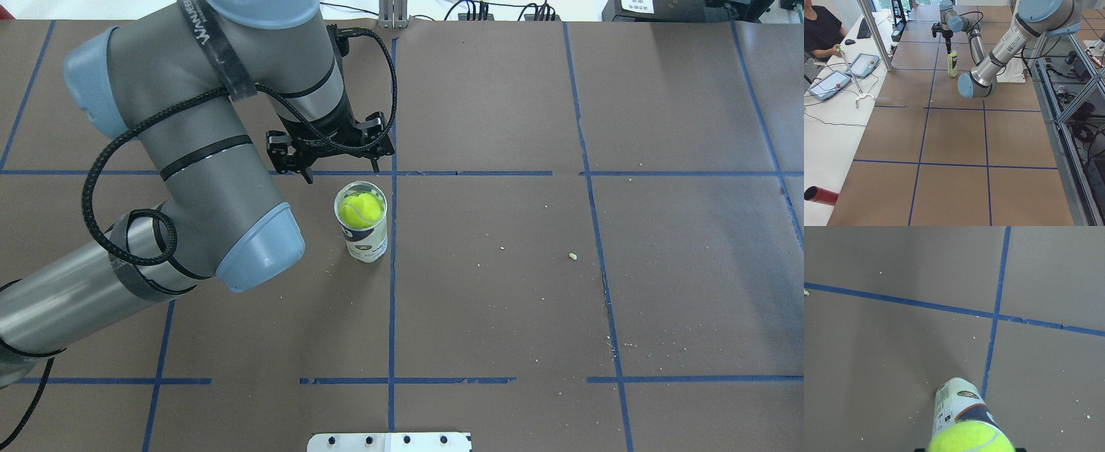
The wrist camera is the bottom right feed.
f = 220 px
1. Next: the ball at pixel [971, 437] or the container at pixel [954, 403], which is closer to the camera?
the ball
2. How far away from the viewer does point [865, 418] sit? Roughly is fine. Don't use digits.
thirty-nine centimetres
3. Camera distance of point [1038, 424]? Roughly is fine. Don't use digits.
forty centimetres
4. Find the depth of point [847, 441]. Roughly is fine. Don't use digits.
thirty-eight centimetres
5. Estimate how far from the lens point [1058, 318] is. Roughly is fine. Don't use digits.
forty centimetres
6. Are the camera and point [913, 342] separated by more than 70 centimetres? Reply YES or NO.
NO
